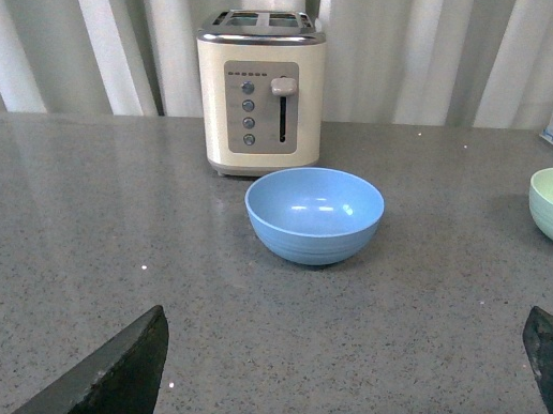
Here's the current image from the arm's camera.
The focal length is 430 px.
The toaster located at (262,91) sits 51.0 cm from the camera.
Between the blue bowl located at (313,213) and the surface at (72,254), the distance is 25.2 cm.
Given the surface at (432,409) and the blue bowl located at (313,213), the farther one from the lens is the blue bowl located at (313,213).
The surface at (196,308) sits 36.6 cm from the camera.
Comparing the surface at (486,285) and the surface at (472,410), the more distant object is the surface at (486,285).
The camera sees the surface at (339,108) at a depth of 77.9 cm.
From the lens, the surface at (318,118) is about 53.9 cm away.
